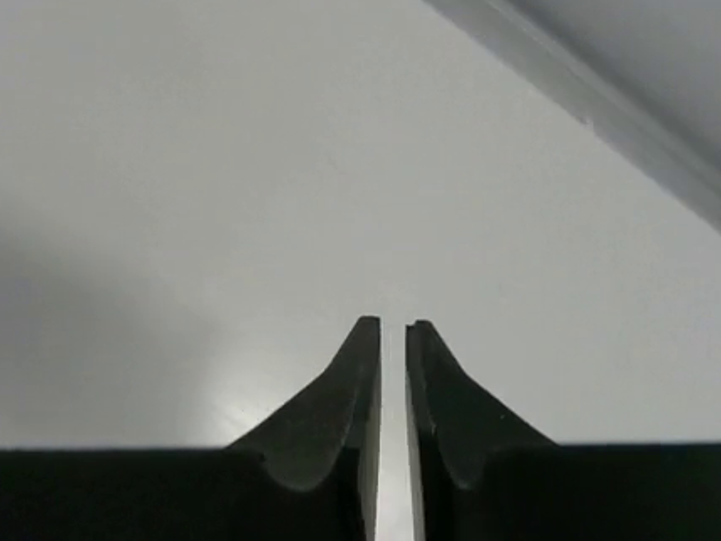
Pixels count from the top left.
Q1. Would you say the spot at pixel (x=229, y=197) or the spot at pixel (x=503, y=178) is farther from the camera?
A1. The spot at pixel (x=503, y=178).

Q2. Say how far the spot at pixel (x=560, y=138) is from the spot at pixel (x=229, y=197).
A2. 230 millimeters.

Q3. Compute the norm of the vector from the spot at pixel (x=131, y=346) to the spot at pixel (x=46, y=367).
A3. 39 millimeters.

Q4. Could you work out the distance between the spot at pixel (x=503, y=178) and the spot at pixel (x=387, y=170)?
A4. 82 millimeters.

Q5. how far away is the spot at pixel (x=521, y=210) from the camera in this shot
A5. 426 millimeters.

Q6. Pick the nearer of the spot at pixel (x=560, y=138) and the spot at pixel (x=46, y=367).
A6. The spot at pixel (x=46, y=367).

